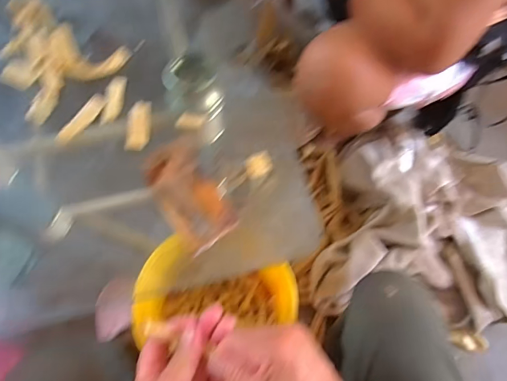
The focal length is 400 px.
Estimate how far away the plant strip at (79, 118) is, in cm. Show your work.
Opposite edges: (104, 96), (60, 143)
Actual size ≈ 8.2 cm
Size in the image = √((104 − 60)² + (143 − 96)²) = 64 px
Depth = focal length × actual size / size in the image = 400 × 8.2 / 64 = 51.2 cm
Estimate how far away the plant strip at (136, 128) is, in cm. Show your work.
Opposite edges: (141, 100), (137, 151)
Actual size ≈ 6.5 cm
Size in the image = √((141 − 137)² + (151 − 100)²) = 51 px
Depth = focal length × actual size / size in the image = 400 × 6.5 / 51 = 51.0 cm
